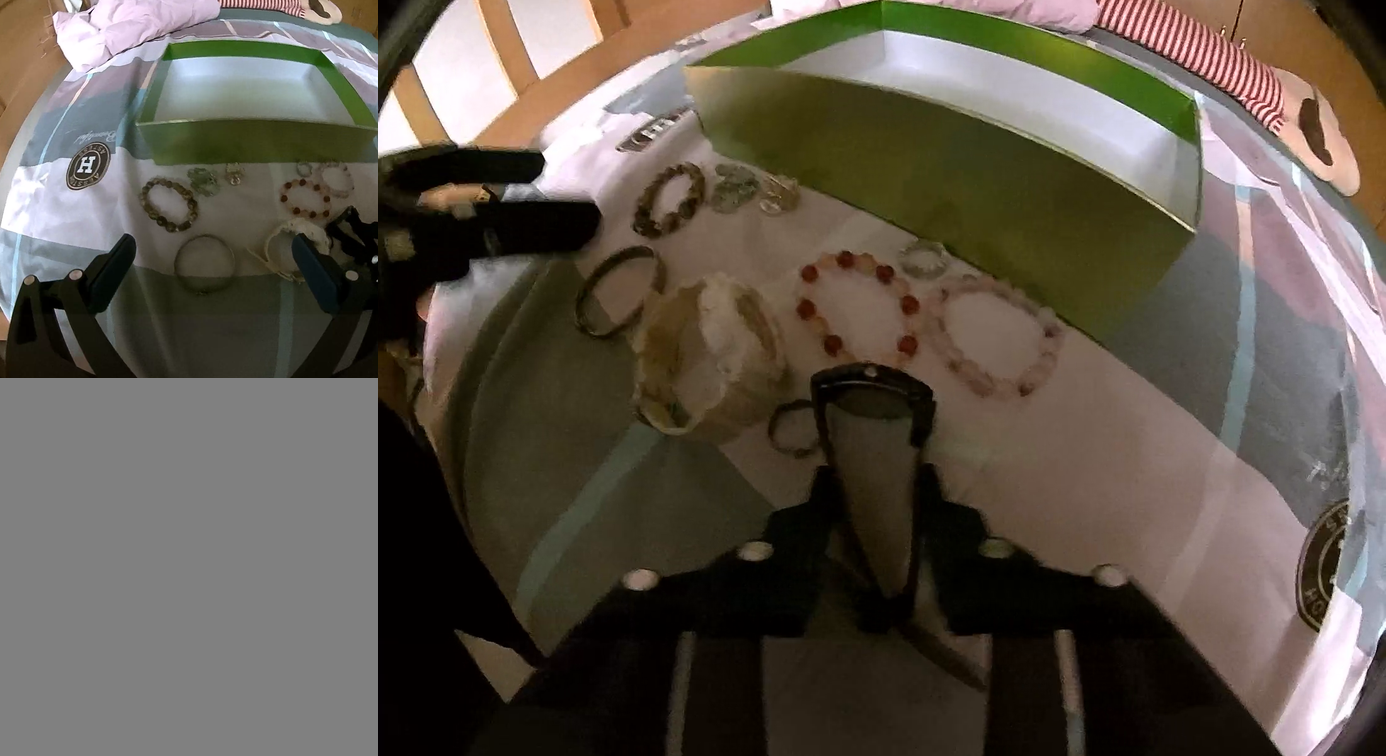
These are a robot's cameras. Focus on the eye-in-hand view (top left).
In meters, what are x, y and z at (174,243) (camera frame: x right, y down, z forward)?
(-0.015, 0.054, 0.186)

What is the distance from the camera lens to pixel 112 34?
351mm

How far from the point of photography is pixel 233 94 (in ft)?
0.883

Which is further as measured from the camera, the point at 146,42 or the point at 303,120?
the point at 146,42

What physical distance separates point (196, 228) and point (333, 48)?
685 millimetres

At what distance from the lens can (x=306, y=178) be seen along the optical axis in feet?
0.641

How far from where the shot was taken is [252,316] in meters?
0.144

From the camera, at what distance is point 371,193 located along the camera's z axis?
169 millimetres

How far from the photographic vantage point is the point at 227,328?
14.3 centimetres

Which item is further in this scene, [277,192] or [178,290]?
[277,192]

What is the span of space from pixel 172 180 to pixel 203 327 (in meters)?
0.161

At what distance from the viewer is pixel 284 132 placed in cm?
16.2

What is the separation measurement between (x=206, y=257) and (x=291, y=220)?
9.2 centimetres

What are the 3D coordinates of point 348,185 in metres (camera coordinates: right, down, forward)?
(0.200, -0.002, 0.181)

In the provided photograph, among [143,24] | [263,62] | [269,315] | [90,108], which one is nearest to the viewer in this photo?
[269,315]

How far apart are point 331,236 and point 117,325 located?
0.247m

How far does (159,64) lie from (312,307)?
34.3cm

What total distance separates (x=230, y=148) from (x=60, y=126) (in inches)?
13.31

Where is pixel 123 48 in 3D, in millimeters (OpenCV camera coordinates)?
(-195, -376, 399)

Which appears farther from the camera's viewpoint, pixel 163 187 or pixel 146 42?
pixel 146 42

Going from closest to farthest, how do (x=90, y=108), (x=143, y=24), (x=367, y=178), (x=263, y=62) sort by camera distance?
(x=367, y=178) < (x=263, y=62) < (x=90, y=108) < (x=143, y=24)

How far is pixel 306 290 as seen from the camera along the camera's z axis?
14.4cm

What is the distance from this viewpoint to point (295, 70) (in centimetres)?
26.3
